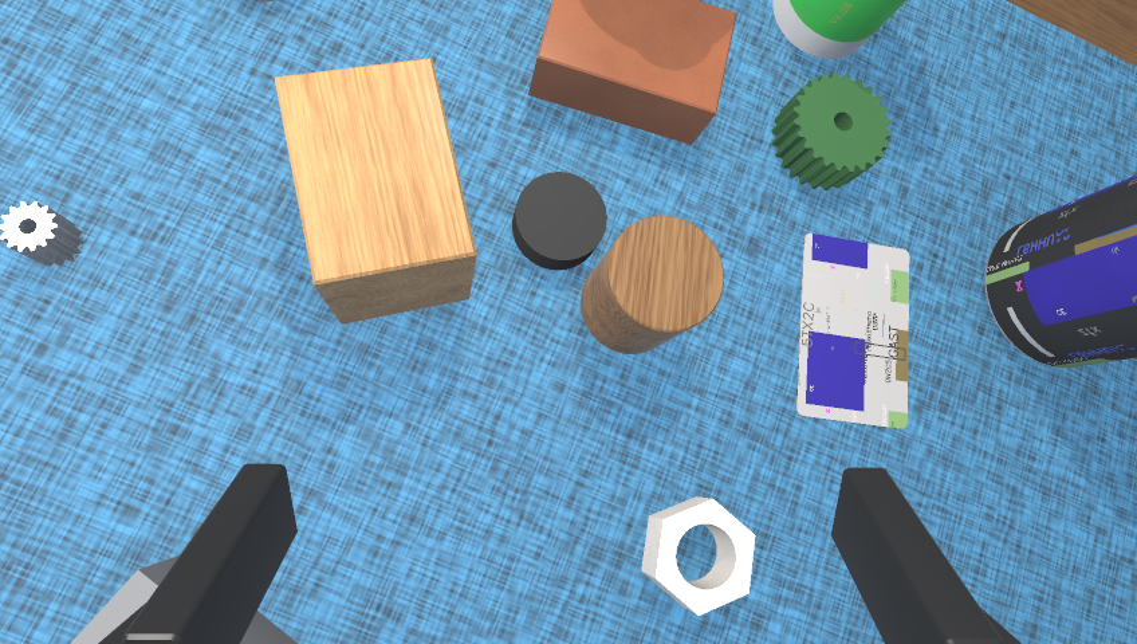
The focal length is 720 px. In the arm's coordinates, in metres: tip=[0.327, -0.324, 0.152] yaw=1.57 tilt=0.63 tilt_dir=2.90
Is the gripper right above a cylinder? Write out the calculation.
Cylinder: pixel (652, 285)
Spot straight below the gripper: (493, 479)
Offset right in the picture ≈ 0.052 m
Offset up in the picture ≈ 0.070 m
Picture right, in the arm's axes = (cos(yaw), sin(yaw)) = (cos(1.57), sin(1.57)) = (0.001, 1.000)
Picture up, in the arm's axes = (-sin(yaw), cos(yaw)) = (-1.000, 0.001)
Move = offset right * picture right + offset up * picture up = 0.052 * (0.001, 1.000) + 0.070 * (-1.000, 0.001) = (-0.070, 0.052) m
Target = tip + move = (0.327, -0.324) + (-0.070, 0.052) = (0.257, -0.272) m
Distance to move = sqrt((-0.070)^2 + 0.052^2) = 0.087 m
Lined up (within 0.02 m)? 0.087 >= 0.02, so no
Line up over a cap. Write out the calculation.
Cap: pixel (558, 220)
Spot straight below the gripper: (493, 479)
Offset right in the picture ≈ 0.023 m
Offset up in the picture ≈ 0.106 m
Picture right, in the arm's axes = (cos(yaw), sin(yaw)) = (cos(1.57), sin(1.57)) = (0.001, 1.000)
Picture up, in the arm's axes = (-sin(yaw), cos(yaw)) = (-1.000, 0.001)
Move = offset right * picture right + offset up * picture up = 0.023 * (0.001, 1.000) + 0.106 * (-1.000, 0.001) = (-0.106, 0.023) m
Target = tip + move = (0.327, -0.324) + (-0.106, 0.023) = (0.221, -0.301) m
Distance to move = sqrt((-0.106)^2 + 0.023^2) = 0.108 m
Already lined up (within 0.02 m)? 0.108 >= 0.02, so no
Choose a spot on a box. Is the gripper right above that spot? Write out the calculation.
Box: pixel (636, 62)
Spot straight below the gripper: (493, 479)
Offset right in the picture ≈ 0.054 m
Offset up in the picture ≈ 0.172 m
Picture right, in the arm's axes = (cos(yaw), sin(yaw)) = (cos(1.57), sin(1.57)) = (0.001, 1.000)
Picture up, in the arm's axes = (-sin(yaw), cos(yaw)) = (-1.000, 0.001)
Move = offset right * picture right + offset up * picture up = 0.054 * (0.001, 1.000) + 0.172 * (-1.000, 0.001) = (-0.172, 0.054) m
Target = tip + move = (0.327, -0.324) + (-0.172, 0.054) = (0.155, -0.270) m
Distance to move = sqrt((-0.172)^2 + 0.054^2) = 0.180 m
Lined up (within 0.02 m)? 0.180 >= 0.02, so no
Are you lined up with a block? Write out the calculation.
Block: pixel (377, 188)
Spot straight below the gripper: (493, 479)
Offset right in the picture ≈ -0.046 m
Offset up in the picture ≈ 0.095 m
Picture right, in the arm's axes = (cos(yaw), sin(yaw)) = (cos(1.57), sin(1.57)) = (0.001, 1.000)
Picture up, in the arm's axes = (-sin(yaw), cos(yaw)) = (-1.000, 0.001)
Move = offset right * picture right + offset up * picture up = -0.046 * (0.001, 1.000) + 0.095 * (-1.000, 0.001) = (-0.095, -0.046) m
Target = tip + move = (0.327, -0.324) + (-0.095, -0.046) = (0.232, -0.370) m
Distance to move = sqrt((-0.095)^2 + (-0.046)^2) = 0.106 m
Lined up (within 0.02 m)? 0.106 >= 0.02, so no
